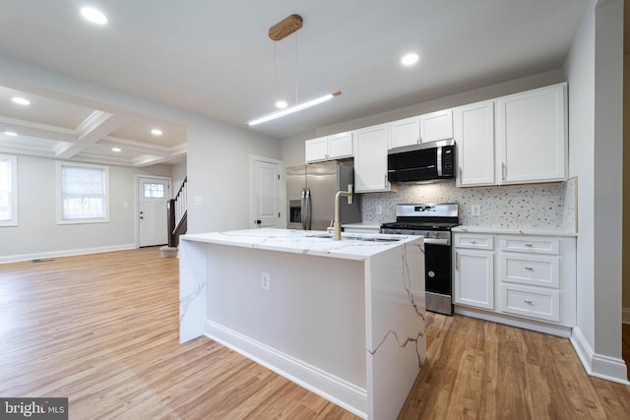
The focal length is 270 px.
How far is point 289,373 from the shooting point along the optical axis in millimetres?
1816

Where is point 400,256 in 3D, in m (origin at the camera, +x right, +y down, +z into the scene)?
(0.49, 0.27, 1.54)

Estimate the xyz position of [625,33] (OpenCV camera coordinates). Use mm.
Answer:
(2629, -1492, 2271)

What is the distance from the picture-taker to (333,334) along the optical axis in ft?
5.39

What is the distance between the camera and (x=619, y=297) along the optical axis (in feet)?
5.63

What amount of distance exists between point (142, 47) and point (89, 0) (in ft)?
1.72

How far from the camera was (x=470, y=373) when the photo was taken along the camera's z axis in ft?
5.98

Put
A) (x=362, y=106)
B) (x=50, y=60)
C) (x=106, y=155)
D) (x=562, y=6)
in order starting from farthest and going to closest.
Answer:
1. (x=106, y=155)
2. (x=362, y=106)
3. (x=50, y=60)
4. (x=562, y=6)

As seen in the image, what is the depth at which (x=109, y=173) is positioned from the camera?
23.4ft

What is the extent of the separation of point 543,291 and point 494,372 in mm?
1020

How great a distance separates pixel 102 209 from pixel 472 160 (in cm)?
841

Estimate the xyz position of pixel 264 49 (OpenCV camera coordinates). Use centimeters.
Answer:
(-44, -141, 235)

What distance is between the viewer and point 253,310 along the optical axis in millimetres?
2072

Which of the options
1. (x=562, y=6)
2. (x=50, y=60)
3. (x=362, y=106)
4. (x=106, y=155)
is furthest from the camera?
(x=106, y=155)

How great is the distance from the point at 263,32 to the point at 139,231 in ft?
24.5

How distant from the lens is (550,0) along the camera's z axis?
1.81 m

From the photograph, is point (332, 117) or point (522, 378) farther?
point (332, 117)

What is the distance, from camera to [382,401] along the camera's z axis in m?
1.31

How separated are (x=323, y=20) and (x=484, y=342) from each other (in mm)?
2874

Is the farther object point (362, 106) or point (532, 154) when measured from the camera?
point (362, 106)

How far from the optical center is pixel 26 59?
2.46 metres

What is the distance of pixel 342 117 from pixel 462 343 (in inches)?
128

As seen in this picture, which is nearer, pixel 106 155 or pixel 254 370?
pixel 254 370
